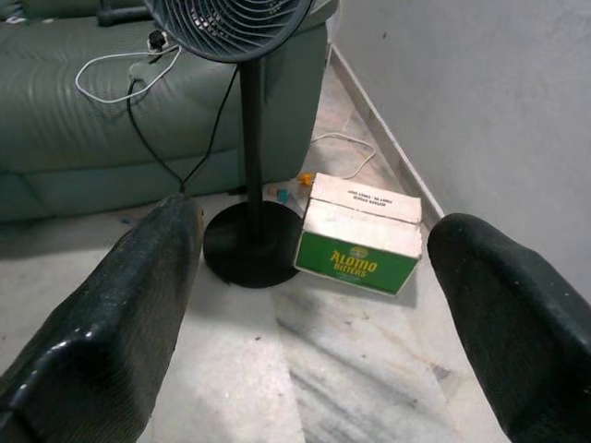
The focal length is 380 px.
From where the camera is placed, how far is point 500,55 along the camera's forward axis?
0.764m

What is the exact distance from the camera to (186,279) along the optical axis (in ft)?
0.289

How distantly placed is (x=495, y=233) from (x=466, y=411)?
863 millimetres

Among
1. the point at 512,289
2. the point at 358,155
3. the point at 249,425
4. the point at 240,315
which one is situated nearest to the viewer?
the point at 512,289

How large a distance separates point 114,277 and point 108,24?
110.5cm

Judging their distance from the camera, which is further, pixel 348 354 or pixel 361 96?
pixel 361 96

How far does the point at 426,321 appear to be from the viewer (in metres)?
0.901

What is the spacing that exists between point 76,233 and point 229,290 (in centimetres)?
45.2

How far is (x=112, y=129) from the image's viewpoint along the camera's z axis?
2.507 ft

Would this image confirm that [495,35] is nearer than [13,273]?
Yes

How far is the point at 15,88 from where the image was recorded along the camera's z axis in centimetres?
71.5

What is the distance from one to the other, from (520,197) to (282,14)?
1.958 feet

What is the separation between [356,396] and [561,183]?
1.877 ft

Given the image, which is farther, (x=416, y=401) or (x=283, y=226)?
(x=283, y=226)

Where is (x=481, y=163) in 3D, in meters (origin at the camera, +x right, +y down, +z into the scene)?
(0.426, -0.125, 0.854)

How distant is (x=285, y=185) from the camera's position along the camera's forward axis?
116.6 cm

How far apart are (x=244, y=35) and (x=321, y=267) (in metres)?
0.575

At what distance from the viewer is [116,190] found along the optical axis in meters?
0.929

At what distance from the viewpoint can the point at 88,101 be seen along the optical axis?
73.6 cm

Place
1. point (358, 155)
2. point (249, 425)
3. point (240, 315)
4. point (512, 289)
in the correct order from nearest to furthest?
point (512, 289) < point (249, 425) < point (240, 315) < point (358, 155)

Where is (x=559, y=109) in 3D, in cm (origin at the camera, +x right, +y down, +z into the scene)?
(46.3, -19.2, 65.6)

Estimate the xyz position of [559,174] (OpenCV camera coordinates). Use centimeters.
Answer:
(47.4, -7.9, 67.1)

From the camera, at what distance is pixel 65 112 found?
2.403ft
